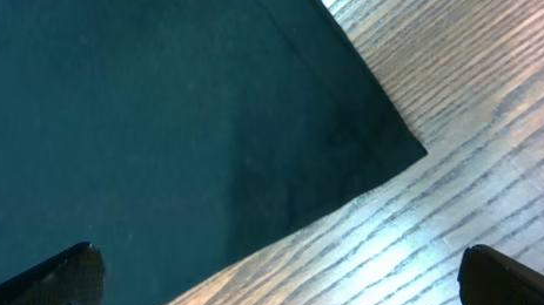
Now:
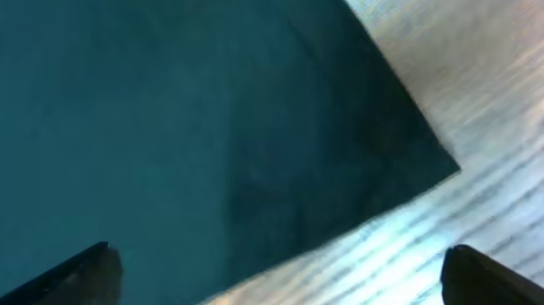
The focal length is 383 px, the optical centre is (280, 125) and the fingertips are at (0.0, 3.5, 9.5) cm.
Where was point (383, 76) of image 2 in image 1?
[359, 73]
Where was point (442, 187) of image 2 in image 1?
[411, 169]
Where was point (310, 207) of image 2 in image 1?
[299, 189]
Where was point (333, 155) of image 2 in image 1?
[319, 142]
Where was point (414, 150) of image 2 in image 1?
[387, 138]
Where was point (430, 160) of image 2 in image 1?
[401, 146]
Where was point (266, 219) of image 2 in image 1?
[260, 201]
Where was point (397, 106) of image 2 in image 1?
[372, 98]
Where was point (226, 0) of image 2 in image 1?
[221, 5]
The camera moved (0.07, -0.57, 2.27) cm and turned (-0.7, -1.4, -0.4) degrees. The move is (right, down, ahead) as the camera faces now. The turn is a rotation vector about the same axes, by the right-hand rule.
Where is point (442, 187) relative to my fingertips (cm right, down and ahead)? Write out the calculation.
In image 1: (411, 169)
Lens distortion: small
Without the rotation = (411, 169) rotated by (0.7, 1.4, 0.4) degrees = (421, 166)
Disparity in x = 421 - 442 = -21 px
Pixels from centre = 421 - 280 = 141 px
Depth = (focal length * move right - pixels from centre * move ahead) / disparity = (383 * 0.07 - 141 * 2.27) / (-21) = (26.81 - 320.07) / (-21) = -293.26 / (-21) = 14.0 cm
Right of the camera = (x - centre x) * depth / focal length = (442 - 280) * 14.0 / 383 = 5.9 cm
Down from the camera = (y - centre y) * depth / focal length = (187 - 125) * 14.0 / 383 = 2.3 cm
From the fingertips = (right, down, depth) - fingertips = (5.9, 2.3, 14.0) - (0.0, 3.5, 9.5) = (5.9, -1.2, 4.5) cm
Is that point where the fingertips would close? no
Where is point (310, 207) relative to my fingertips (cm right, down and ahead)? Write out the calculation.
In image 1: (299, 189)
Lens distortion: small
Without the rotation = (299, 189) rotated by (0.7, 1.4, 0.4) degrees = (308, 184)
Disparity in y = 184 - 207 = -23 px
Pixels from centre = 184 - 125 = 59 px
Depth = (focal length * move down - pixels from centre * move ahead) / disparity = (383 * (-0.57) - 59 * 2.27) / (-23) = (-218.31 - 133.93) / (-23) = -352.24 / (-23) = 15.3 cm
Right of the camera = (x - centre x) * depth / focal length = (310 - 280) * 15.3 / 383 = 1.2 cm
Down from the camera = (y - centre y) * depth / focal length = (207 - 125) * 15.3 / 383 = 3.3 cm
From the fingertips = (right, down, depth) - fingertips = (1.2, 3.3, 15.3) - (0.0, 3.5, 9.5) = (1.2, -0.2, 5.8) cm
Is that point where the fingertips would close? no
